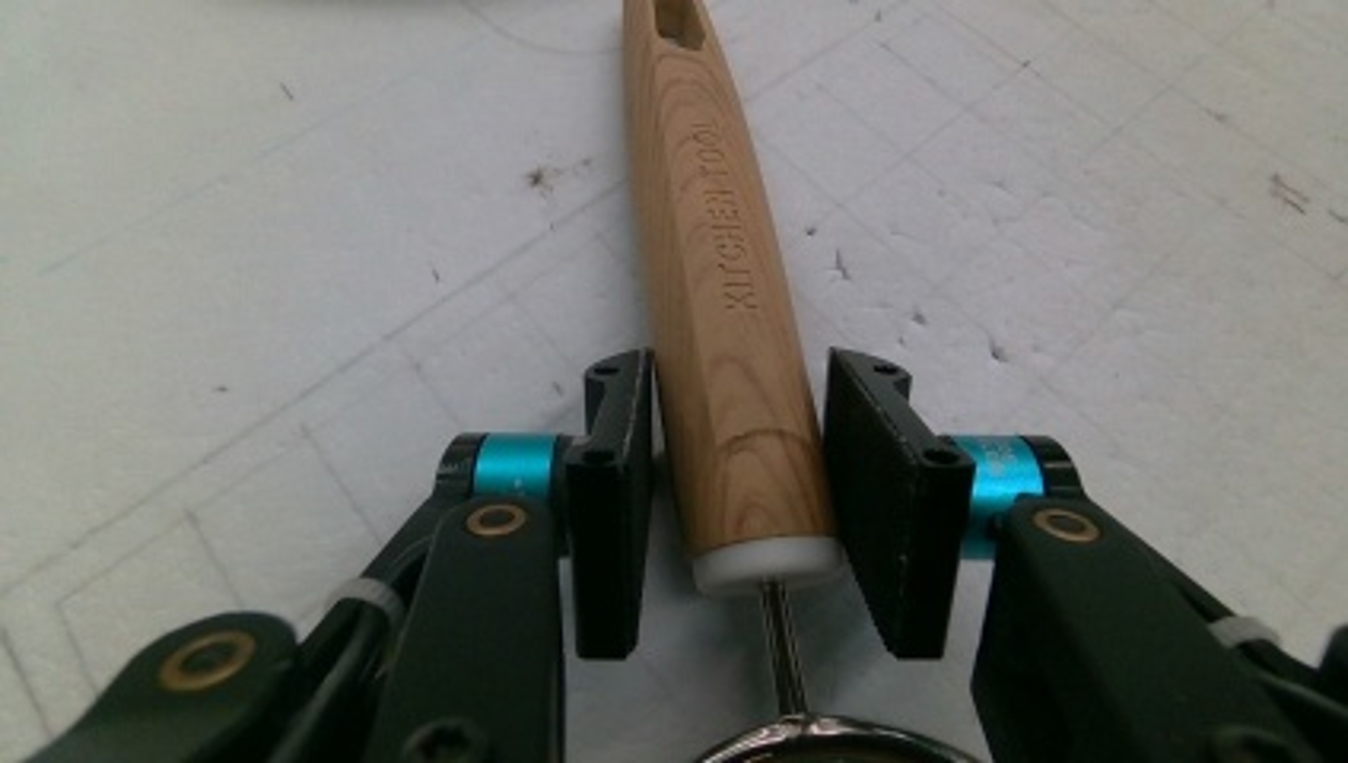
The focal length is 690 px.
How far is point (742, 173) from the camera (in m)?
0.103
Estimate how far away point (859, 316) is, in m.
0.123
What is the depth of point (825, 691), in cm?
9.7
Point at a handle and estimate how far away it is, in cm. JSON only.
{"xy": [742, 427], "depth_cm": 8.7}
